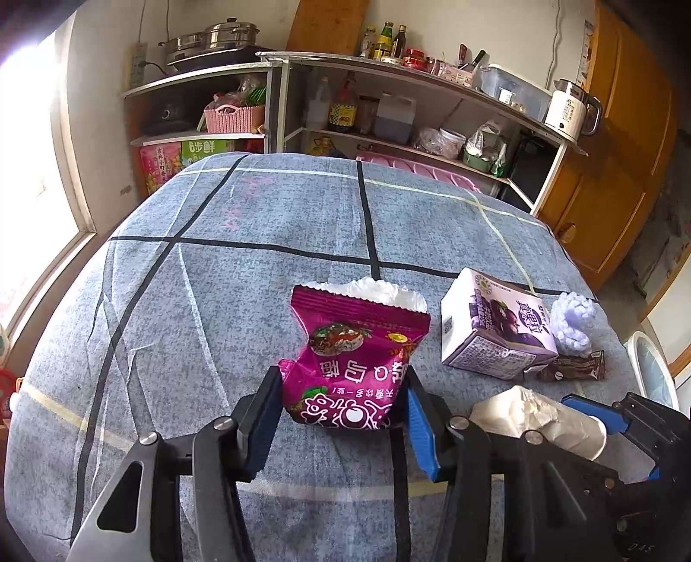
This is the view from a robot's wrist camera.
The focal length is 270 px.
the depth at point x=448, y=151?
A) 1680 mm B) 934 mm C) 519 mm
B
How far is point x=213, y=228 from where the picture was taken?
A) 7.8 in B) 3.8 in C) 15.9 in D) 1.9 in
A
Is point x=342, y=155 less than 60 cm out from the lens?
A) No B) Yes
A
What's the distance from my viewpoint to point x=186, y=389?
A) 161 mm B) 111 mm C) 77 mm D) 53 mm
B
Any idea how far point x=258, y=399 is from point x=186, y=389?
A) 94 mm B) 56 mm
B
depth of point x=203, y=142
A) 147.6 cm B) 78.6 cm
B
